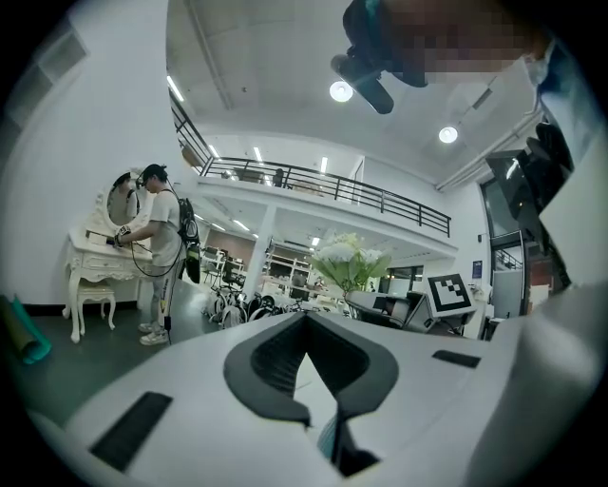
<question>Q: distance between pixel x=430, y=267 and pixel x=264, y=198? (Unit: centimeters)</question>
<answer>Roughly 532.1 cm</answer>
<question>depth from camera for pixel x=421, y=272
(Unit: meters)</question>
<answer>Roughly 4.178 m</answer>
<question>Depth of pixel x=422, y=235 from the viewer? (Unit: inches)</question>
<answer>Roughly 114.3 in</answer>
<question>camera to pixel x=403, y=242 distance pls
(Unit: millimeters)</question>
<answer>Roughly 3105 mm</answer>
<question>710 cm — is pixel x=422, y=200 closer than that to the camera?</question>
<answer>Yes</answer>
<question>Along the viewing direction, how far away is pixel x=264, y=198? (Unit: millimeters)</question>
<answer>Roughly 3141 mm</answer>
